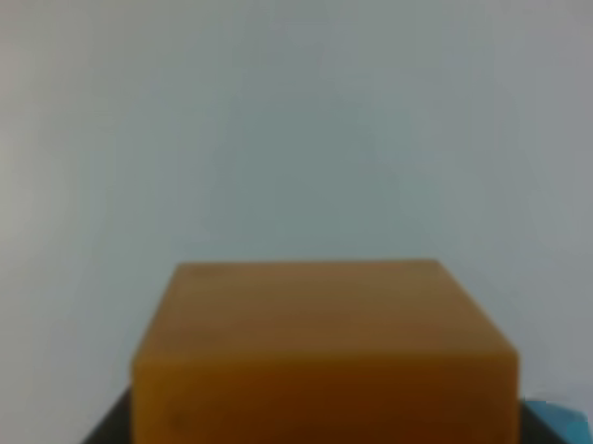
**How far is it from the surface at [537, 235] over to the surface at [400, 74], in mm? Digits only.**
97

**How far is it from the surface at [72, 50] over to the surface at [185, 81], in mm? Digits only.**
47

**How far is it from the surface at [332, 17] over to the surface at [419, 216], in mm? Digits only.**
95

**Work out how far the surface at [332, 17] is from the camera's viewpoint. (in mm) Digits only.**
344

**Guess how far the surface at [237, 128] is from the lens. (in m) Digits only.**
0.330

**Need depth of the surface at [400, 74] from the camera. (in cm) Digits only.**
35.1

